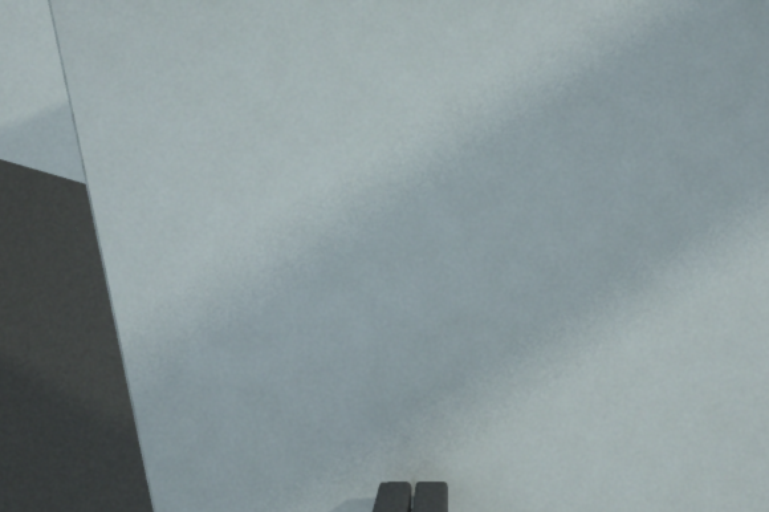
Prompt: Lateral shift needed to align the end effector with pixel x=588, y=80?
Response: 4.5 cm to the right.

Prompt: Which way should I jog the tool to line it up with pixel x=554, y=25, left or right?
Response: Right.

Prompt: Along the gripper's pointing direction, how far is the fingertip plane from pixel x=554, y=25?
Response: 1.7 cm.

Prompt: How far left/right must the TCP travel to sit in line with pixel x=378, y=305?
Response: 1.0 cm to the left.

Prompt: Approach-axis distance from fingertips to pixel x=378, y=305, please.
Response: 1.1 cm.

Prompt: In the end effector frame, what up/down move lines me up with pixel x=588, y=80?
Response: 10.8 cm up.

